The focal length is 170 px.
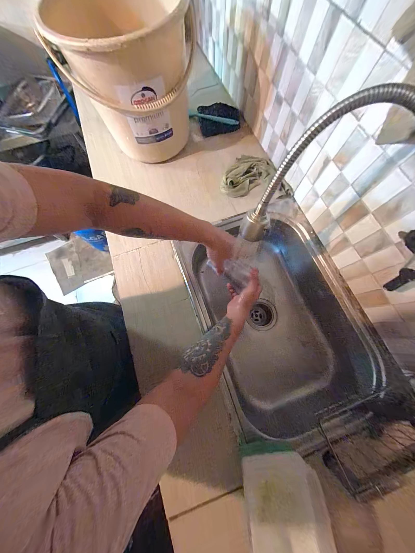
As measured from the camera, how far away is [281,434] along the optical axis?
0.400m

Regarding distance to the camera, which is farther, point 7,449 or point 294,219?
point 294,219

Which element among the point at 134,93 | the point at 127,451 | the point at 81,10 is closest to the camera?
the point at 127,451

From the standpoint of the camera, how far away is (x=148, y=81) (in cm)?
39.2

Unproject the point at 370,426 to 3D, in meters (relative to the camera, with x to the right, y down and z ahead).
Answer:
(0.342, 0.316, 0.367)

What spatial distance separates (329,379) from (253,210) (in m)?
0.516

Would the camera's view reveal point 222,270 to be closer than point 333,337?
Yes

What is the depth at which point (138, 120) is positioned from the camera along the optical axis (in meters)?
0.456

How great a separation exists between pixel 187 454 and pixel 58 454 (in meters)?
0.310

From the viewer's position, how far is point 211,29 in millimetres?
643

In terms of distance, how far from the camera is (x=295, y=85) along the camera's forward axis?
0.408 metres

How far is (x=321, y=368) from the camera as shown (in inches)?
20.41

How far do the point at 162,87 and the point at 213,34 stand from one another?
495 mm

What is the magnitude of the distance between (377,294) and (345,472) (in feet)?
1.152

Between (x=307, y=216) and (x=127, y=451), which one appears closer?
(x=127, y=451)

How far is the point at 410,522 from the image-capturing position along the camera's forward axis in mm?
412

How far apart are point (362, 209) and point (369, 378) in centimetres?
42.1

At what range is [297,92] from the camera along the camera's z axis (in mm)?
412

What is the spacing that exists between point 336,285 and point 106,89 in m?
0.758

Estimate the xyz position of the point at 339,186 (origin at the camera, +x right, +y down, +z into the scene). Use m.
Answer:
(0.300, -0.204, 0.395)

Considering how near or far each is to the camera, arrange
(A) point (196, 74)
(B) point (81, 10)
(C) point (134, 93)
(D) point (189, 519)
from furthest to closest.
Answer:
(A) point (196, 74)
(B) point (81, 10)
(C) point (134, 93)
(D) point (189, 519)

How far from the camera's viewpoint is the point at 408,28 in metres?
0.218

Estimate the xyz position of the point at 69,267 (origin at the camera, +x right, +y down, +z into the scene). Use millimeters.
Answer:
(-1082, -68, 1363)
